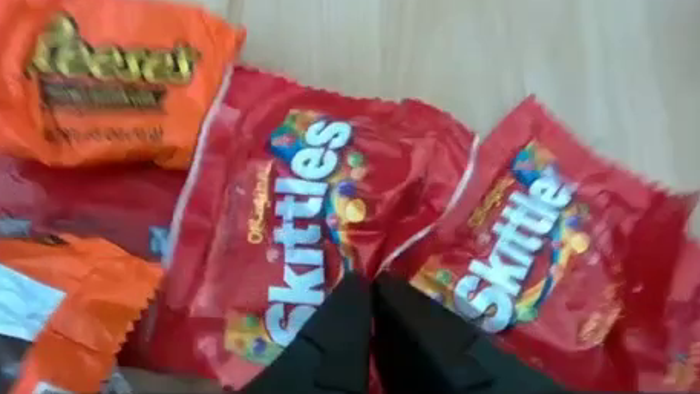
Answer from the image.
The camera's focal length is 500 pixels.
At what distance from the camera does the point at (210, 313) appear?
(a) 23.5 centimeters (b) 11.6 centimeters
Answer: b
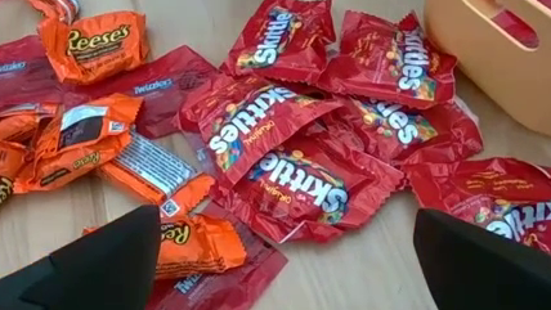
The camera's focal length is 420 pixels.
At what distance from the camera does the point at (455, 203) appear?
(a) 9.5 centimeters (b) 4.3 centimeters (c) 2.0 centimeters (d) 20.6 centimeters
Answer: d
